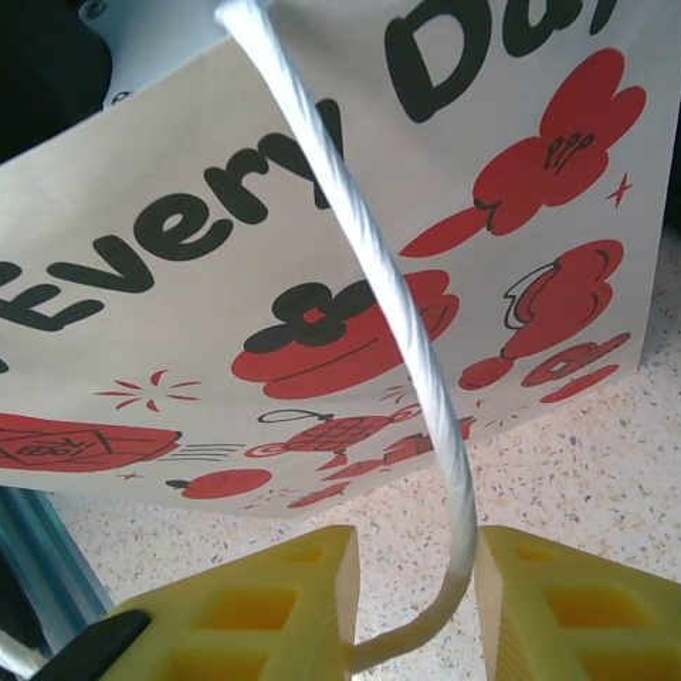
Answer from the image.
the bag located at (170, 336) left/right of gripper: Left.
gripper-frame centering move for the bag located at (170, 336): Left 52 mm, up 22 mm.
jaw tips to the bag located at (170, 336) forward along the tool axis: 39 mm.
